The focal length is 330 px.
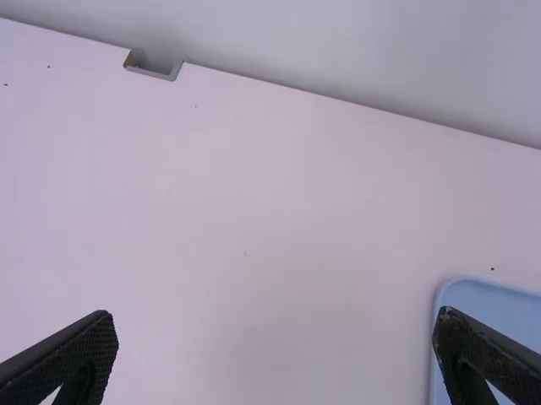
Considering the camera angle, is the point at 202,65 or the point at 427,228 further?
the point at 202,65

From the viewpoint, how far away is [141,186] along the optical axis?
0.334 meters

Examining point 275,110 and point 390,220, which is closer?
point 390,220

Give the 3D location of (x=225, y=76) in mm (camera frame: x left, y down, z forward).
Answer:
(55, -156, 395)

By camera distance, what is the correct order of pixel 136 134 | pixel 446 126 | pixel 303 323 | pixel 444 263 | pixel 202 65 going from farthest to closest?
pixel 202 65, pixel 446 126, pixel 136 134, pixel 444 263, pixel 303 323

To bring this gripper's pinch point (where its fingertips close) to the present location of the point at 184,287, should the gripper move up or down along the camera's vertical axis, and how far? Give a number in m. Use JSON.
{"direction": "down", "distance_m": 0.039}

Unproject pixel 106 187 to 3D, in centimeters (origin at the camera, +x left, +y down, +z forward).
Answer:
(16.6, -1.9, 33.1)

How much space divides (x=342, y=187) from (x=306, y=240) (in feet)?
0.237

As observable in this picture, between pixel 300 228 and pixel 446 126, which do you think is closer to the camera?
pixel 300 228

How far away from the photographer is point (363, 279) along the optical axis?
1.041ft

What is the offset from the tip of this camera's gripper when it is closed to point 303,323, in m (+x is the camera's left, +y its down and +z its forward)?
(-0.028, 0.071, 0.204)

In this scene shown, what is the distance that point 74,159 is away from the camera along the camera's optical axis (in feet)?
1.113

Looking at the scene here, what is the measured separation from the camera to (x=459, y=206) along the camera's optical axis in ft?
1.164

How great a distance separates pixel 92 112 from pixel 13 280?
18.6 centimetres

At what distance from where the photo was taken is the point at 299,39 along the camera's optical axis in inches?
14.14

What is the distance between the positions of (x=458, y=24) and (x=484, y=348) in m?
0.333

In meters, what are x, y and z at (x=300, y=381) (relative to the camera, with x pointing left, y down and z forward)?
(-0.025, 0.150, 0.281)

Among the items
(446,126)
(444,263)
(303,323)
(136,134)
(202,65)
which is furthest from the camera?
(202,65)

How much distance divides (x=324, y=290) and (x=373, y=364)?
7.5 cm

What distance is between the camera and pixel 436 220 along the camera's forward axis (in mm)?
346

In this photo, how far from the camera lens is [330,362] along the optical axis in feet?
0.946

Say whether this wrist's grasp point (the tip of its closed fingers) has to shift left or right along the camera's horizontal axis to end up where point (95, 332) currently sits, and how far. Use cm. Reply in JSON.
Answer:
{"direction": "left", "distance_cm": 4.6}

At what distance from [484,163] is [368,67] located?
17.3cm

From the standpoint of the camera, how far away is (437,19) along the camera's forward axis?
30.5cm

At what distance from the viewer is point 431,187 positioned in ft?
1.183

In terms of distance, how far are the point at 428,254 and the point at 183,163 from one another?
268 mm

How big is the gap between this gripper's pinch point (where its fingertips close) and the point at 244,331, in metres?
0.213
